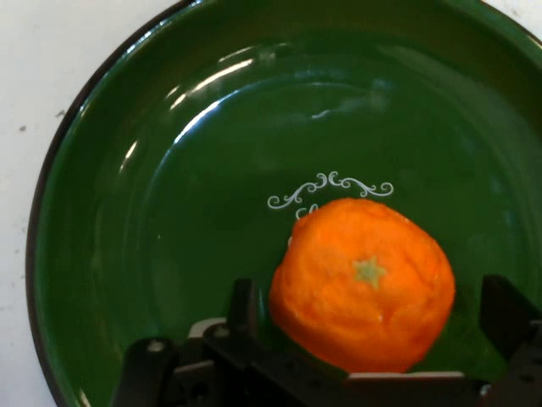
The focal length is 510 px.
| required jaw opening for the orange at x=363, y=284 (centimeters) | 5.7 |
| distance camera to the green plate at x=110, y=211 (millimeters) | 215 |
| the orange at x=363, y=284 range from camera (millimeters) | 165 |
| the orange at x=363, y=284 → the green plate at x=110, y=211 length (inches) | 4.4 |
